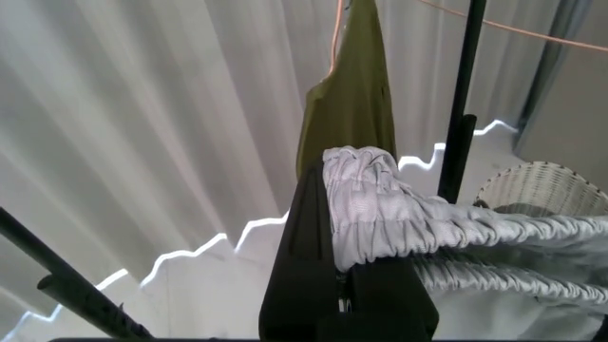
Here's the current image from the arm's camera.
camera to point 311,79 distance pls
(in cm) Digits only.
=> 108.9
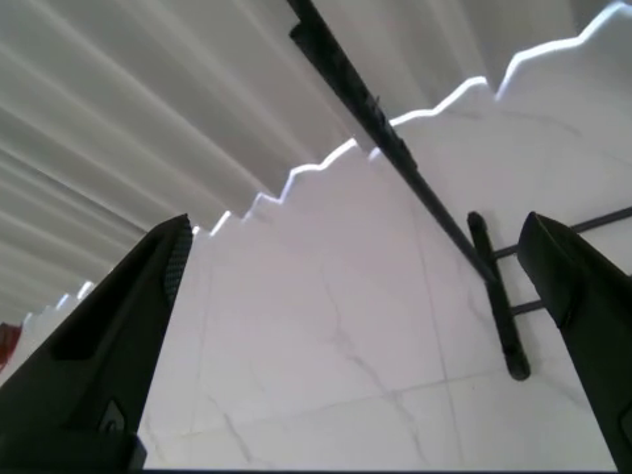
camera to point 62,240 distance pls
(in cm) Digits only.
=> 173.7
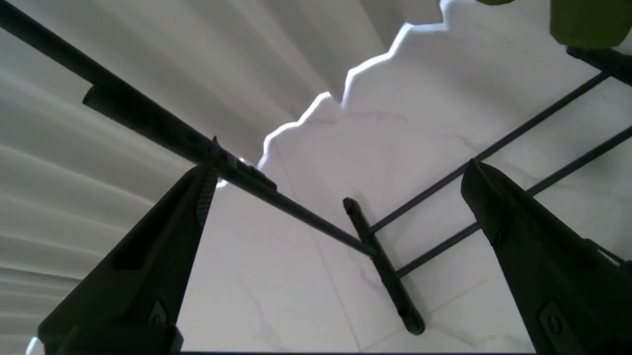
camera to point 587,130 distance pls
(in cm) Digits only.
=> 72.3
